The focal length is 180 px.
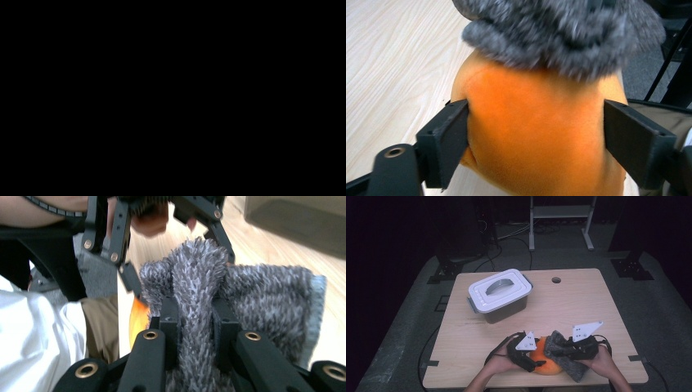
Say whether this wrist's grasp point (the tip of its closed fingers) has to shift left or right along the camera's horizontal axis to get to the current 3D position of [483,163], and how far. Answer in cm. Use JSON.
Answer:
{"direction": "left", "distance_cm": 2.7}

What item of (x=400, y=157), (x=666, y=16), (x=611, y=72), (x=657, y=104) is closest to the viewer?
(x=400, y=157)

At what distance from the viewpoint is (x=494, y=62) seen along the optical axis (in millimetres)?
81

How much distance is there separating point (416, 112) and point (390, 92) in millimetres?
54

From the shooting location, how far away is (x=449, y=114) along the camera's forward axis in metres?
0.075

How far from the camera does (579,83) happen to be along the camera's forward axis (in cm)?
8.1

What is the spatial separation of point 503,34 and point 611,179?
89 mm

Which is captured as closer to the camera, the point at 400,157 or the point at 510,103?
the point at 400,157

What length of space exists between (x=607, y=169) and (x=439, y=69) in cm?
23.0

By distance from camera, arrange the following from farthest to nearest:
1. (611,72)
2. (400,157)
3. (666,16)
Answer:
(666,16)
(611,72)
(400,157)

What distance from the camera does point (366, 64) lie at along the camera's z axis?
25.6 cm

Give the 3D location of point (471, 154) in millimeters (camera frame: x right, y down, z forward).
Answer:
(-25, 30, 92)

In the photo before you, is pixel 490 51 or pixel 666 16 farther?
pixel 666 16

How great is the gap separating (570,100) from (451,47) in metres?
0.235

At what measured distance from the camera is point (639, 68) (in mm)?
1046

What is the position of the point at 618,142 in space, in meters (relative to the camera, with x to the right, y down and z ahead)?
(0.044, 0.020, 0.078)

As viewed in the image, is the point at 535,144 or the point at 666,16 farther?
the point at 666,16

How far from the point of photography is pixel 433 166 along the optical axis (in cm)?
6.4

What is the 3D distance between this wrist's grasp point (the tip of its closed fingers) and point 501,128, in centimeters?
3.7

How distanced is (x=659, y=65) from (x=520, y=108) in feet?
4.246

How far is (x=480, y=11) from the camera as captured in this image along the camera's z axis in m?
0.087

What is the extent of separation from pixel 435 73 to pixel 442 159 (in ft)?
0.655

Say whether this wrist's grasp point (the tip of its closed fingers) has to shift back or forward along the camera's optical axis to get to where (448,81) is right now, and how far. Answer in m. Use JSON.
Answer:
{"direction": "forward", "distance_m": 0.115}

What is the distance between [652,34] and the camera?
0.101 meters

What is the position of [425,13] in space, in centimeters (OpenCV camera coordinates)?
(-17.2, -15.6, 32.3)

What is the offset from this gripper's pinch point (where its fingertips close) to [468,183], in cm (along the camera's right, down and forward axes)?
(-5.5, 7.0, 4.6)

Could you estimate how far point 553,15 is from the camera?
0.075 meters
